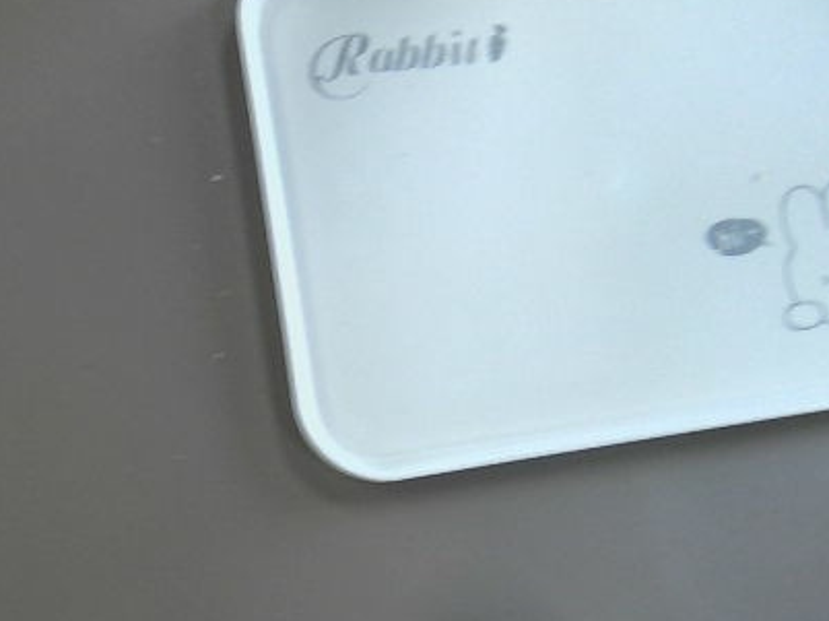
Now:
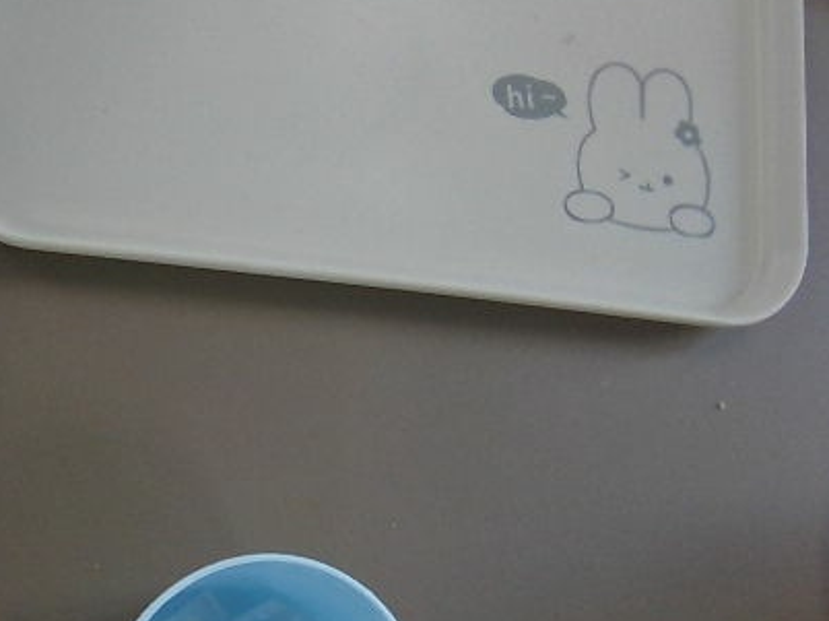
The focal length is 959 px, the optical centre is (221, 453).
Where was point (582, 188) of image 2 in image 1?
[796, 302]
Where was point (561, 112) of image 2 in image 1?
[765, 241]
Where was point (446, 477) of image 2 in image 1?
[747, 574]
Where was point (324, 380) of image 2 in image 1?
[634, 520]
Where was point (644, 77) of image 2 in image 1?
[822, 191]
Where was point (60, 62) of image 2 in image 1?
[369, 316]
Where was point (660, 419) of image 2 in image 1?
out of view
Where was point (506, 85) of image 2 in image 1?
[716, 232]
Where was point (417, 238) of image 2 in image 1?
[678, 382]
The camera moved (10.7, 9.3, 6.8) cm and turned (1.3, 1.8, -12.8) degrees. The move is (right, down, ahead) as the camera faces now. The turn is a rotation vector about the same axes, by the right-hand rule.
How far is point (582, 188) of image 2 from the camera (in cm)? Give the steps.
Match in image 1: (796, 302)
Lens distortion: small
With the camera's turn undone = (796, 302) rotated by (-1.3, -1.8, 12.8) degrees = (771, 452)
Parallax in y = 452 - 188 = 264 px
Pixels from centre = 452 - 453 = -1 px
Depth = (focal length * move down - pixels from centre * move ahead) / parallax = (959 * 9.3 - (-1) * 6.8) / 264 = (8918.7 - (-6.8)) / 264 = 8925.5 / 264 = 33.8 cm
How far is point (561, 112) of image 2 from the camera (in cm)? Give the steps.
Match in image 1: (765, 241)
Lens distortion: small
With the camera's turn undone = (765, 241) rotated by (-1.3, -1.8, 12.8) degrees = (754, 387)
Parallax in y = 387 - 112 = 275 px
Pixels from centre = 387 - 453 = -66 px
Depth = (focal length * move down - pixels from centre * move ahead) / parallax = (959 * 9.3 - (-66) * 6.8) / 275 = (8918.7 - (-448.8)) / 275 = 9367.5 / 275 = 34.1 cm
